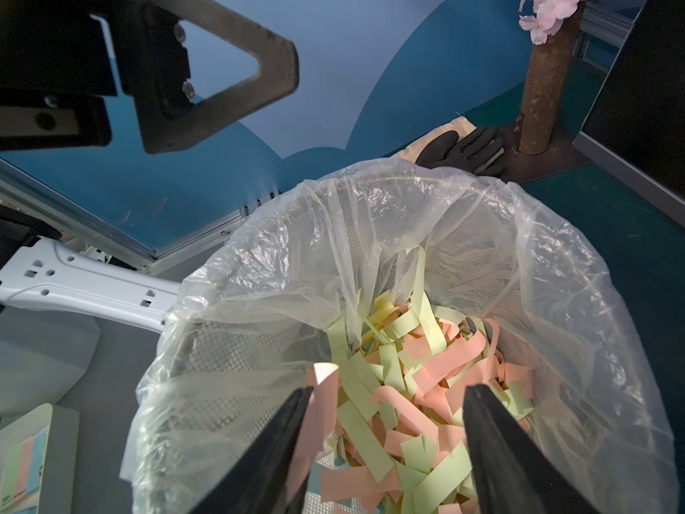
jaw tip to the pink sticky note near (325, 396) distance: 0.8 inches.
